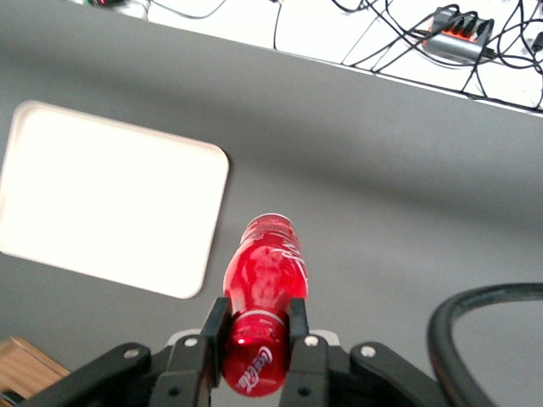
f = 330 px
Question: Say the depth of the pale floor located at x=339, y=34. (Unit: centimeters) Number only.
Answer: 54.9

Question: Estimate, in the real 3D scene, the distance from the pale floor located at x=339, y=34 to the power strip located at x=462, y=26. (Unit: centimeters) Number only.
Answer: 19.9

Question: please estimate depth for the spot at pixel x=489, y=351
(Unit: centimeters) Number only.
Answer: 56.0

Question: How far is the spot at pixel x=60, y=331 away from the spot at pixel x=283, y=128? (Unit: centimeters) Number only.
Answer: 52.8

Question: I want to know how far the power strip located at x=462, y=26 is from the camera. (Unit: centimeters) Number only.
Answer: 53.1

